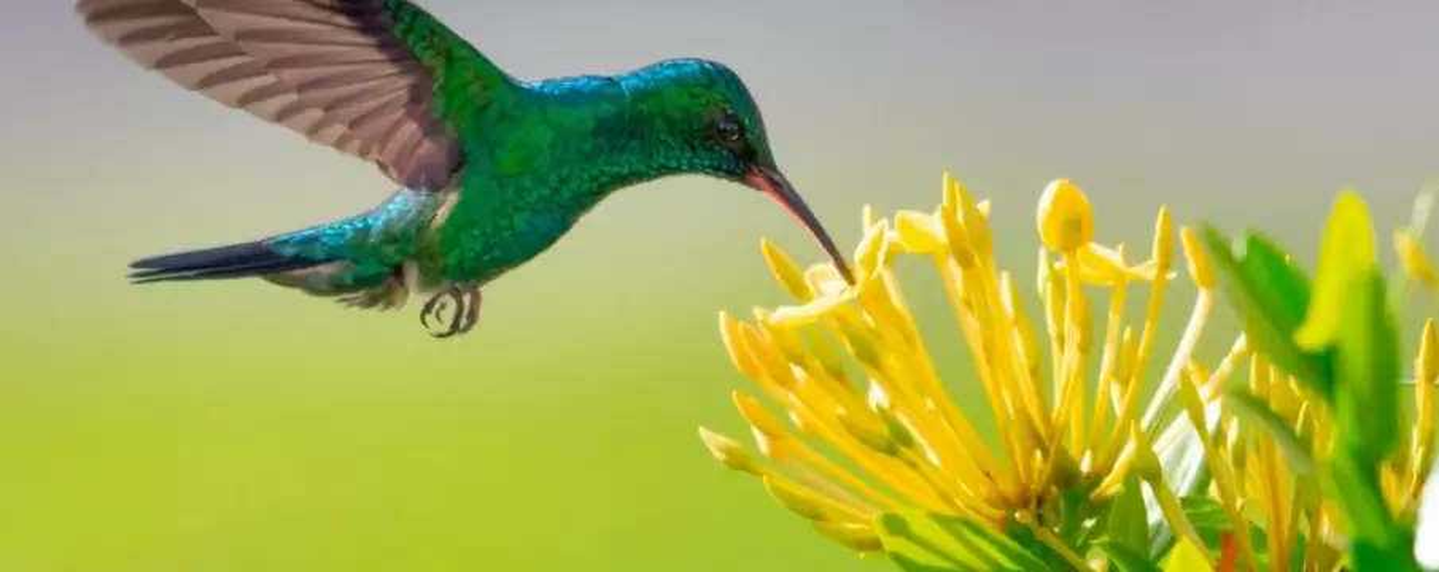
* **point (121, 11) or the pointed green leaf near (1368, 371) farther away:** Point (121, 11).
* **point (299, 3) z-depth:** 438 millimetres.
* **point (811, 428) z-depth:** 367 millimetres.
